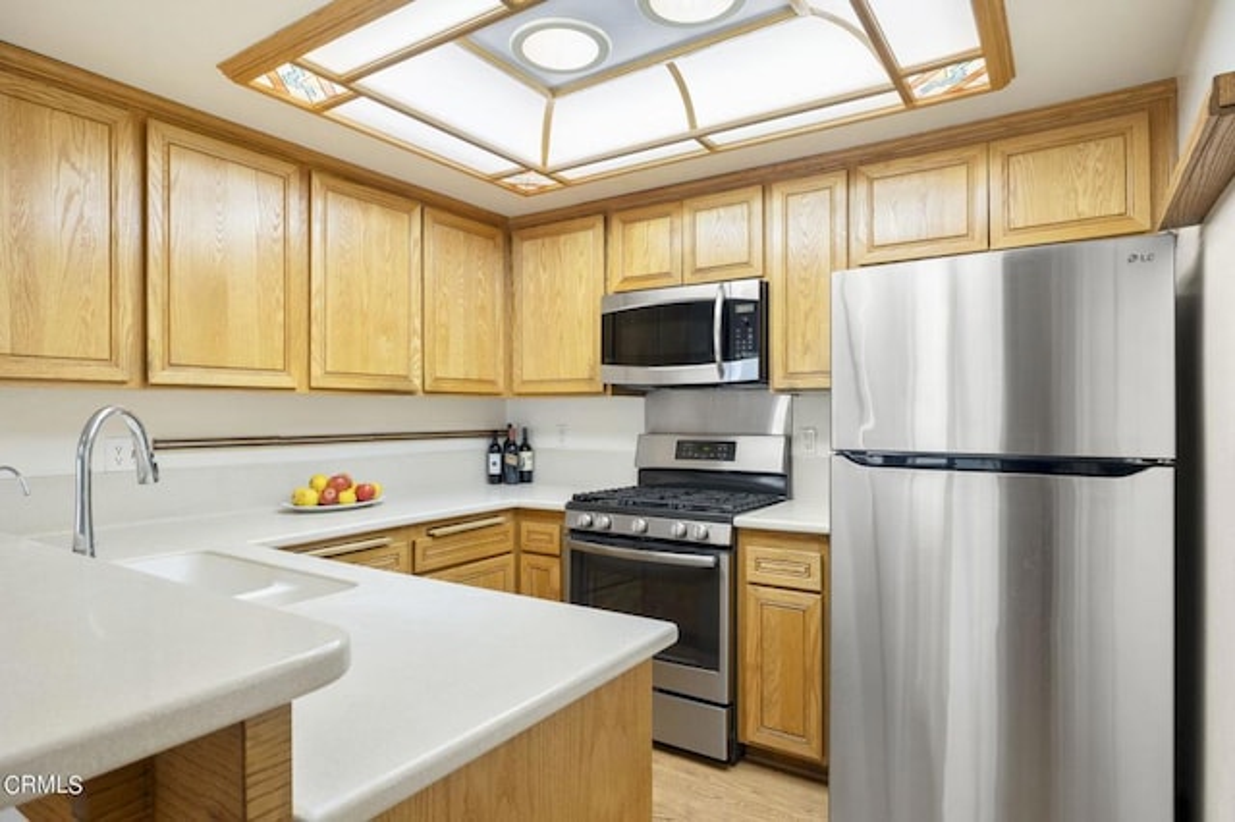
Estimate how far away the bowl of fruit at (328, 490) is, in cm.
279.3
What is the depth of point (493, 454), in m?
3.705
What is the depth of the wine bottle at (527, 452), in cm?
371.5
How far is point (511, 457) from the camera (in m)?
3.703
